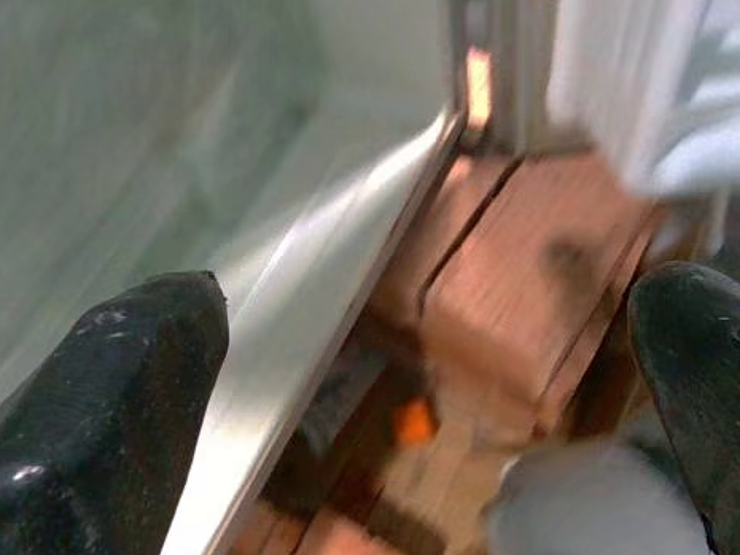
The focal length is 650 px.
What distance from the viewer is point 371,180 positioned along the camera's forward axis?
38.0cm

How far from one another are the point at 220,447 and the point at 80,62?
0.589 ft

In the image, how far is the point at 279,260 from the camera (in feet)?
1.174

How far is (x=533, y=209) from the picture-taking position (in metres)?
0.401

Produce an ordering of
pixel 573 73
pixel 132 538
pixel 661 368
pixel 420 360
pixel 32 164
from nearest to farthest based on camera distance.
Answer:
pixel 132 538 → pixel 661 368 → pixel 32 164 → pixel 573 73 → pixel 420 360

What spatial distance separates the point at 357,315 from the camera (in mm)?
361

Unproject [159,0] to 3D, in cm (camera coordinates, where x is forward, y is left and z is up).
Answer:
(28.5, 9.2, 12.2)

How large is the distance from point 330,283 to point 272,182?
0.077 m

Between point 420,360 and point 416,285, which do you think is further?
point 420,360

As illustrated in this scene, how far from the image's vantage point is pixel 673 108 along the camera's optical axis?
10.00 inches

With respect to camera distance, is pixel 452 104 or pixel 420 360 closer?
pixel 452 104

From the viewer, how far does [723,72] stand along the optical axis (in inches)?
9.26

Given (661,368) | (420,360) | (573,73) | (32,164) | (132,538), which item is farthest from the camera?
(420,360)

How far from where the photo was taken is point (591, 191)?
401 millimetres

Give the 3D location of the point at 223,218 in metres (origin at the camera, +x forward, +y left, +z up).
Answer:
(0.370, 0.083, 0.033)

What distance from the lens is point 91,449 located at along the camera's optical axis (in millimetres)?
62

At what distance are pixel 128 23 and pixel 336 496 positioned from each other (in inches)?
14.89

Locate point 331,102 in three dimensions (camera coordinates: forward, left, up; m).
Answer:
(0.405, 0.024, 0.109)

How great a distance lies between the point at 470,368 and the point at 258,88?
0.734ft

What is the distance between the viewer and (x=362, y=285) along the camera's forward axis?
1.163 feet

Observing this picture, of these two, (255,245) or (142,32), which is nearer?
(142,32)

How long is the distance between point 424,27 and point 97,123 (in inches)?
6.86

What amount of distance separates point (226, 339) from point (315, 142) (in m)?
0.302
